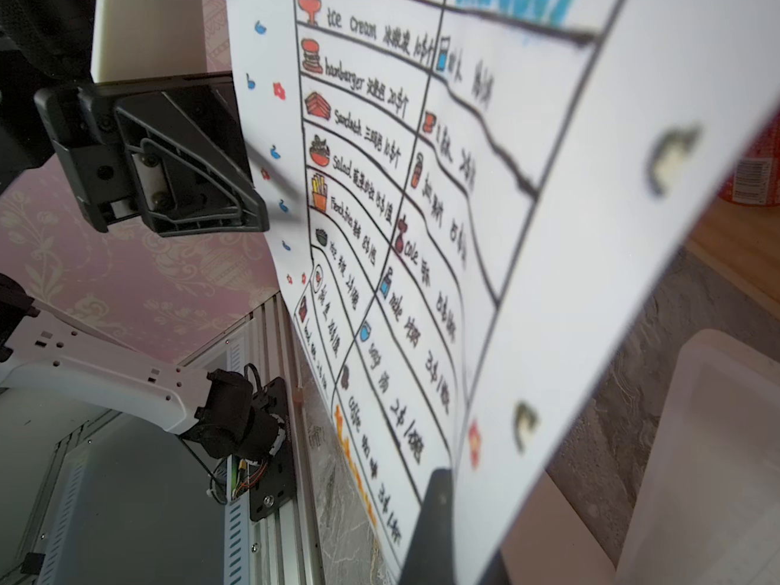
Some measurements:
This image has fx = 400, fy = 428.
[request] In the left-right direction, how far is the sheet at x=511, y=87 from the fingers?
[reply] right 0.4 inches
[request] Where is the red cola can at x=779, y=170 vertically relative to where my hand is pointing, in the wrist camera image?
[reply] up 1.1 inches
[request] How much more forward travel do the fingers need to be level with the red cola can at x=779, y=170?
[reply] roughly 7.0 inches
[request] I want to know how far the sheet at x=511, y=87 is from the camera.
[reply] roughly 2.4 inches
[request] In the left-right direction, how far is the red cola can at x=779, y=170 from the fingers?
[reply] right 7.8 inches
